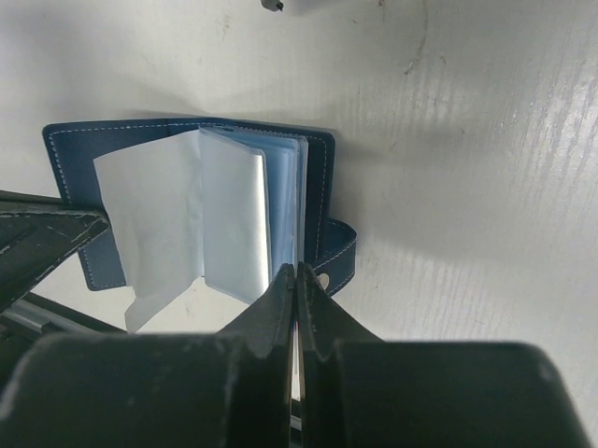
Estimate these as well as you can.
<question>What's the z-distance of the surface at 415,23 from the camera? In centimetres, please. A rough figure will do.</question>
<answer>Maybe 15cm.</answer>
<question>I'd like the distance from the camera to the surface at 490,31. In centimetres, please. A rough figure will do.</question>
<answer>It's 14cm away.</answer>
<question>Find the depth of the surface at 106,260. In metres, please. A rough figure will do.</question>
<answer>Depth: 0.21m.</answer>
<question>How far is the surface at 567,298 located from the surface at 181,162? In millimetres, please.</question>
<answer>approx 194mm</answer>
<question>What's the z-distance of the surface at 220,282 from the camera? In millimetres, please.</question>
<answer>That's 205mm.</answer>
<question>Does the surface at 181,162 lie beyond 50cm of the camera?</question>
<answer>no</answer>
